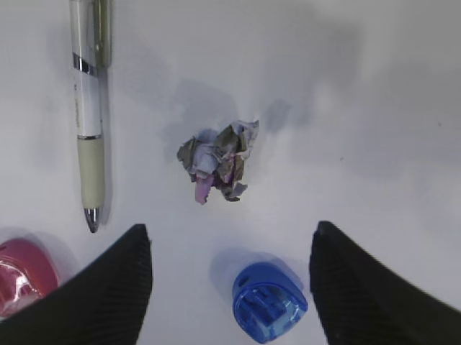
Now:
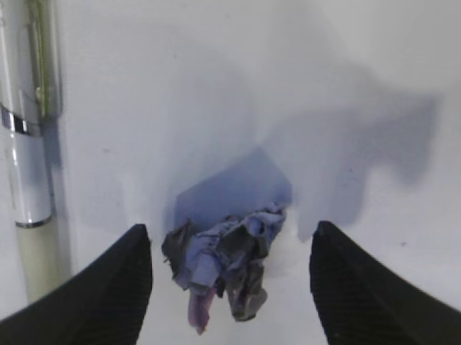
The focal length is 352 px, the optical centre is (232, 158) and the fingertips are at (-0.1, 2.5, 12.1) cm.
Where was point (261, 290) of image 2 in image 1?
[243, 179]
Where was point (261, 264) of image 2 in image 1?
[243, 158]
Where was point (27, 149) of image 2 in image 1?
[88, 84]
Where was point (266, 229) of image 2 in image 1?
[245, 130]
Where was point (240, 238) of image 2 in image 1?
[228, 137]
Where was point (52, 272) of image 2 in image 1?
[99, 172]
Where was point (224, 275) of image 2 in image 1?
[219, 169]
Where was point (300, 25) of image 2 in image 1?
out of view
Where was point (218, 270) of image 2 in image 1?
[215, 166]
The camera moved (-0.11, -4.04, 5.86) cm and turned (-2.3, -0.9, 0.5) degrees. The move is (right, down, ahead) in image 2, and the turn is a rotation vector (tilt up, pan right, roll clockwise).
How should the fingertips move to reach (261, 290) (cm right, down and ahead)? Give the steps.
Match in image 1: (243, 179)
Lens distortion: small
Without the rotation = (243, 179) rotated by (2.3, 0.9, -0.5) degrees = (249, 165)
Disparity in y = 165 − 290 = -125 px
Pixels from centre = 165 − 158 = 7 px
Depth = (focal length × move down − pixels from centre × move ahead) / disparity = (352 × (-4.04) − 7 × 5.86) / (-125) = (-1422.08 − 41.02) / (-125) = -1463.1 / (-125) = 11.7 cm
Right of the camera = (x − centre x) × depth / focal length = (261 − 232) × 11.7 / 352 = 1.0 cm
Down from the camera = (y − centre y) × depth / focal length = (290 − 158) × 11.7 / 352 = 4.4 cm
Offset = (right, down, depth) − fingertips = (1.0, 4.4, 11.7) − (-0.1, 2.5, 12.1) = (1.1, 1.9, -0.4) cm
Would the fingertips close on that exact spot? maybe
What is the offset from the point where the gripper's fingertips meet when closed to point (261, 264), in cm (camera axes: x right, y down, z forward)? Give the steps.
Match in image 1: (243, 158)
Lens distortion: small
Without the rotation = (243, 158) rotated by (2.3, 0.9, -0.5) degrees = (248, 144)
Disparity in y = 144 − 264 = -120 px
Pixels from centre = 144 − 158 = -14 px
Depth = (focal length × move down − pixels from centre × move ahead) / disparity = (352 × (-4.04) − (-14) × 5.86) / (-120) = (-1422.08 − (-82.04)) / (-120) = -1340.04 / (-120) = 11.2 cm
Right of the camera = (x − centre x) × depth / focal length = (261 − 232) × 11.2 / 352 = 0.9 cm
Down from the camera = (y − centre y) × depth / focal length = (264 − 158) × 11.2 / 352 = 3.4 cm
Offset = (right, down, depth) − fingertips = (0.9, 3.4, 11.2) − (-0.1, 2.5, 12.1) = (1.0, 0.9, -0.9) cm
Would the fingertips close on that exact spot? yes
